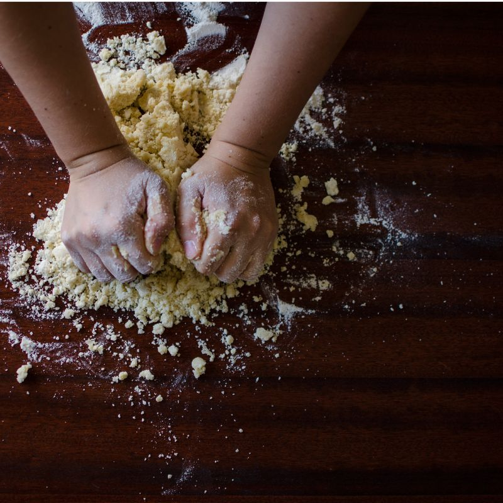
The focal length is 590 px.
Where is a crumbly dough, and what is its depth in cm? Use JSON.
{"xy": [170, 154], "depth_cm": 52.3}
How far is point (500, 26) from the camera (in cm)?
60.1
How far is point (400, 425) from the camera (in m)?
0.546
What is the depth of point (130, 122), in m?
0.540
